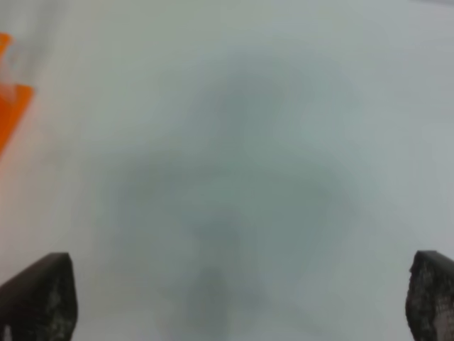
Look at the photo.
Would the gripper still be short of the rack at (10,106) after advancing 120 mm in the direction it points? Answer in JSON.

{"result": true}

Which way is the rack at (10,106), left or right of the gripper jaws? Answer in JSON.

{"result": "left"}

